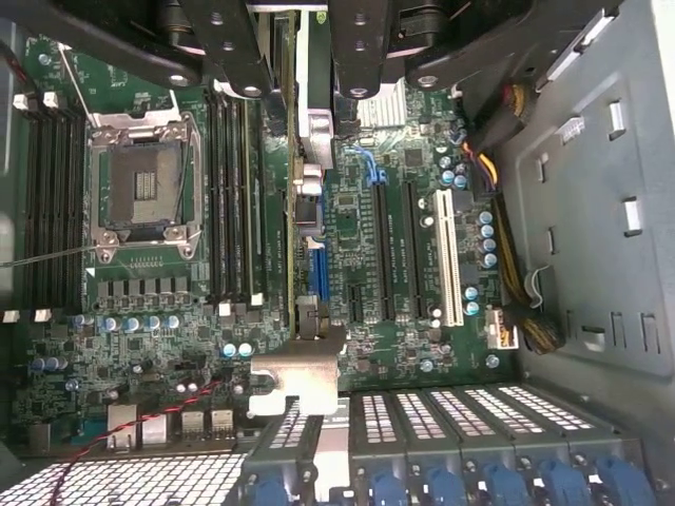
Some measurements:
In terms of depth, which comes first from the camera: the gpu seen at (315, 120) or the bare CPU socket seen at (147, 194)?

the gpu

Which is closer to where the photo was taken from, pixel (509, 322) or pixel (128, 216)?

pixel (509, 322)

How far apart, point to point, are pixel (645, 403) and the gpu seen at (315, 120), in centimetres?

15.6 cm

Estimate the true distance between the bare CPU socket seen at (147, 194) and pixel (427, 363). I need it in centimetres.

21.6 cm

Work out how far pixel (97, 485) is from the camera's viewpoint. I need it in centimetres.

19.1 cm

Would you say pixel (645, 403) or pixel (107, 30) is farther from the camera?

pixel (645, 403)

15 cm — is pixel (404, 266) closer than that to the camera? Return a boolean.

false

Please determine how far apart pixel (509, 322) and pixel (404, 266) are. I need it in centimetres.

7.4 cm

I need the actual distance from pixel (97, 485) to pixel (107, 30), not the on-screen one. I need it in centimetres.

19.9 cm

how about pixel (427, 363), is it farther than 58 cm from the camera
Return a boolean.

false

